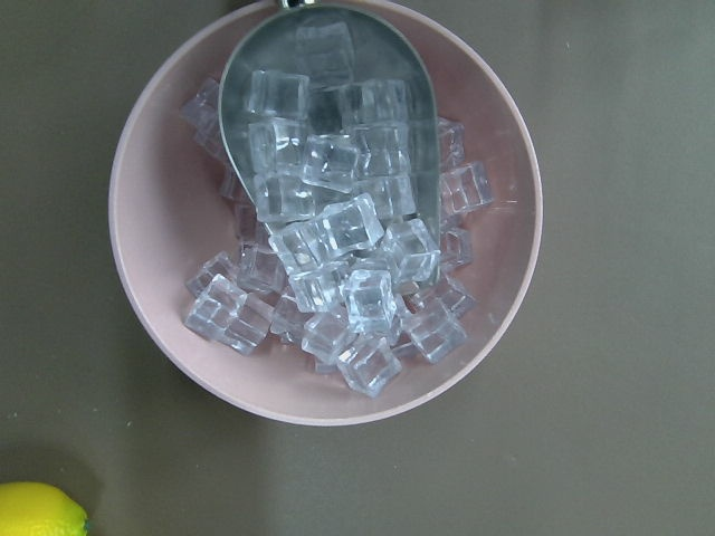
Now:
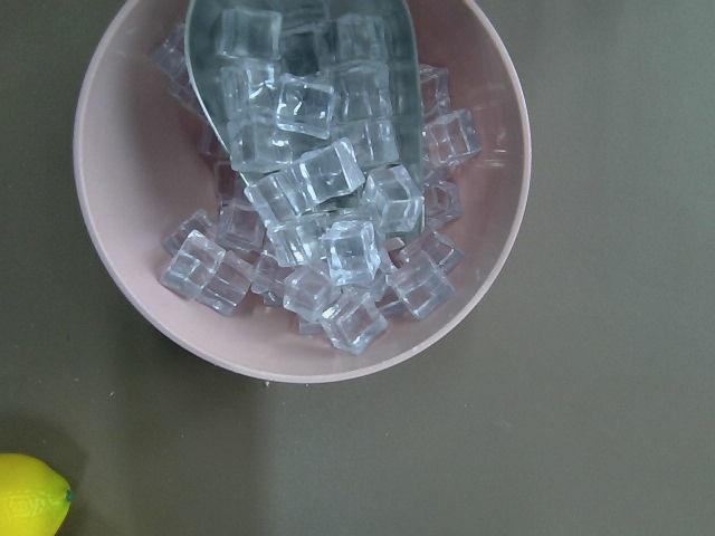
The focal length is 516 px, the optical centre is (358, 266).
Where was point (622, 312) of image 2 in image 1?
[626, 352]
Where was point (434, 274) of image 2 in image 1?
[447, 322]
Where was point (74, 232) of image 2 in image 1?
[97, 267]
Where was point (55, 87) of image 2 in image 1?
[83, 128]
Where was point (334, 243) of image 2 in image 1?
[353, 293]
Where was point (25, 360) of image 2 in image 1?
[45, 390]
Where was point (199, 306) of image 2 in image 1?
[220, 347]
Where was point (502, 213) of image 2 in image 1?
[513, 265]
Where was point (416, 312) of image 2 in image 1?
[429, 355]
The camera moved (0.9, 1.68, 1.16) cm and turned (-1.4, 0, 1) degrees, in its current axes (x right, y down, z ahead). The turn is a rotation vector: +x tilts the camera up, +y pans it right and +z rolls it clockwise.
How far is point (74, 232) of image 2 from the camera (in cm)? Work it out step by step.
Same point in image 1: (97, 267)
Lens distortion: small
Corrected for the turn = (97, 267) rotated by (1.4, 0, -1) degrees = (97, 259)
Parallax in y = 259 - 232 = 27 px
Pixels from centre = 259 - 266 = -7 px
Depth = (focal length * move down - pixels from centre * move ahead) / parallax = (516 * 1.68 - (-7) * 1.16) / 27 = (866.88 - (-8.12)) / 27 = 875 / 27 = 32.4 cm
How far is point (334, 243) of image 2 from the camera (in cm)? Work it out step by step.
Same point in image 1: (353, 293)
Lens distortion: small
Corrected for the turn = (353, 293) rotated by (1.4, 0, -1) degrees = (353, 280)
Parallax in y = 280 - 243 = 37 px
Pixels from centre = 280 - 266 = 14 px
Depth = (focal length * move down - pixels from centre * move ahead) / parallax = (516 * 1.68 - 14 * 1.16) / 37 = (866.88 - 16.24) / 37 = 850.64 / 37 = 23.0 cm
